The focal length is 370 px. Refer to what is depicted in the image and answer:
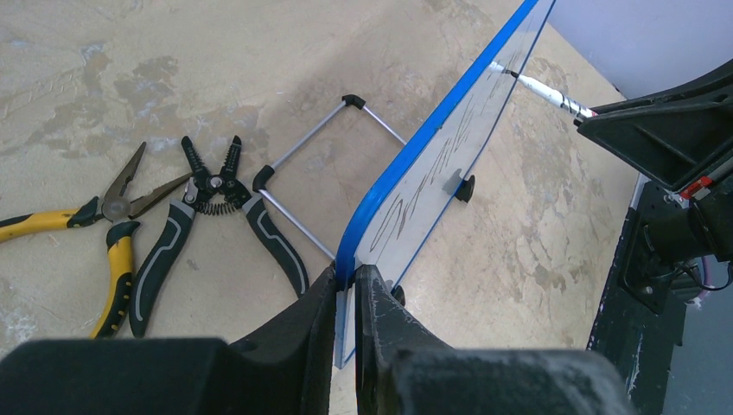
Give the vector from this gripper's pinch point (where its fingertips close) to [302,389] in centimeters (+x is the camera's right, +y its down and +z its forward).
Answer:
(-0.2, 0.2, -9.4)

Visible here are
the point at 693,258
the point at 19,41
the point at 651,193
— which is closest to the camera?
the point at 19,41

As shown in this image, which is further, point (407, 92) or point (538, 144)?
point (538, 144)

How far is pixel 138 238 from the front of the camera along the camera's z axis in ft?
0.921

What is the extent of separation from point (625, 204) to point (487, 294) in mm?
294

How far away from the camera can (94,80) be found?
0.307 metres

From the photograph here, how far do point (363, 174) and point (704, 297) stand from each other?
1.689 ft

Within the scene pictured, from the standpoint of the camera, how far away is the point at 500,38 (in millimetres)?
167

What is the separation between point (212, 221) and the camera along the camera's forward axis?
1.000 ft

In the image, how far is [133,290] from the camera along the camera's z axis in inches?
10.26

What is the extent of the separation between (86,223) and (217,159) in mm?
106

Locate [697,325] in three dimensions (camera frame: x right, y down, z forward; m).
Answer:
(0.428, 0.151, 0.484)

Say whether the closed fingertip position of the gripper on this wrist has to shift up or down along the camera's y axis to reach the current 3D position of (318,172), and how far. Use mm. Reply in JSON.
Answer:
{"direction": "up", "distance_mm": 61}

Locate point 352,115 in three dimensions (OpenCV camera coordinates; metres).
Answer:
(-0.022, -0.101, 0.394)

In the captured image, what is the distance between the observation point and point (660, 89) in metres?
0.634

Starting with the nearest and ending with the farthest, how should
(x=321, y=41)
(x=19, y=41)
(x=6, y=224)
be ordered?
(x=6, y=224) → (x=19, y=41) → (x=321, y=41)

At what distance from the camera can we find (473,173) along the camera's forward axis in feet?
1.420

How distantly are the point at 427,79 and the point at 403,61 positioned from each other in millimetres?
36

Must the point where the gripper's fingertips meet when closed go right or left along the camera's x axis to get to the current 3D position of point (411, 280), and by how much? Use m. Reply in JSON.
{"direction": "right", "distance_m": 0.045}

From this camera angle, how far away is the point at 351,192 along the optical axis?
1.189 feet

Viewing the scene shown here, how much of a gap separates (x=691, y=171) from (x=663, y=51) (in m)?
0.478

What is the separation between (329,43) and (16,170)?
0.993 feet

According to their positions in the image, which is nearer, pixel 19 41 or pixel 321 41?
pixel 19 41

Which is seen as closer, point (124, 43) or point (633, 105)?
point (633, 105)

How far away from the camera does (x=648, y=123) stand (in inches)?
10.17

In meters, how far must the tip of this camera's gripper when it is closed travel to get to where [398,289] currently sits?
0.193

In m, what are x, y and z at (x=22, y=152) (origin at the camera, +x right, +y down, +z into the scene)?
(-0.258, -0.043, 0.271)
